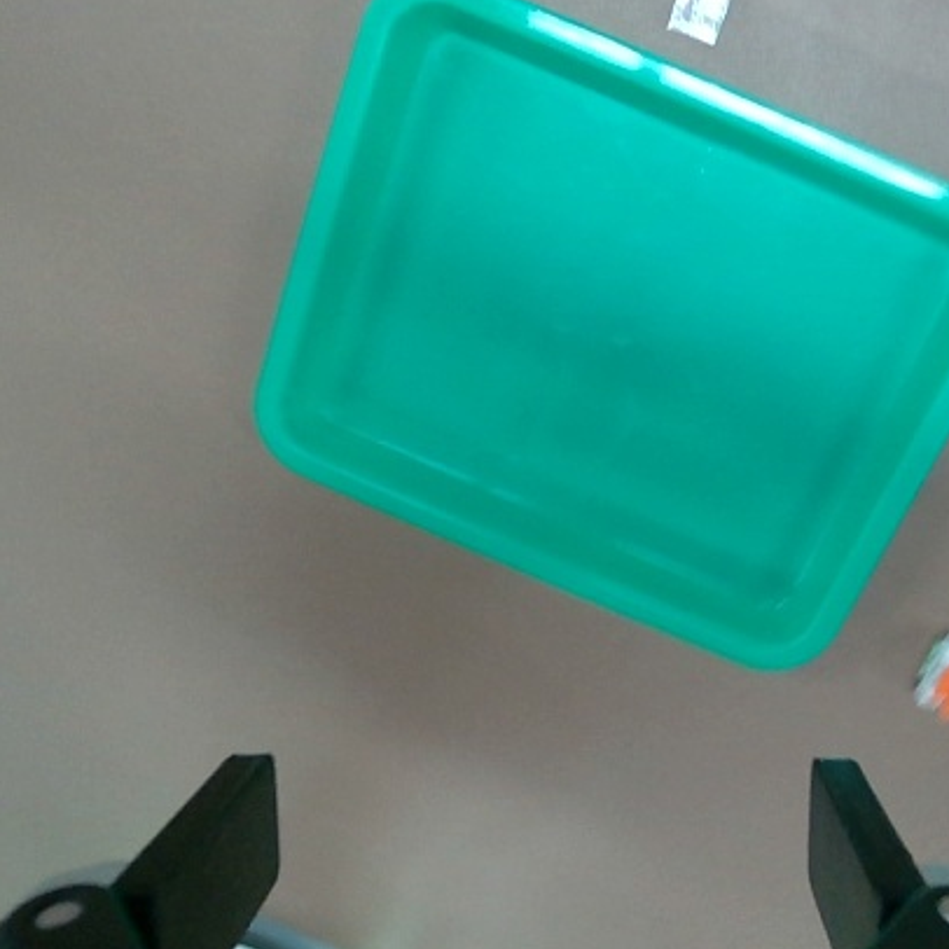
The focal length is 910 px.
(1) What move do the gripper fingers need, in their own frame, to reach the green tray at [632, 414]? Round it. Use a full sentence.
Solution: Travel 1 in to the right, 2 in up and 13 in forward.
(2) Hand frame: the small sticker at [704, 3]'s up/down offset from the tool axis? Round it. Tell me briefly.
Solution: Looks like 9 in up.
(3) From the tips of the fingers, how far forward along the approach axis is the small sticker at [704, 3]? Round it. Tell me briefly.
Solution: Estimated 11 in.
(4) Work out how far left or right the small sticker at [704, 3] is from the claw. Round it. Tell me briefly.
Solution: 2 in to the right, roughly.
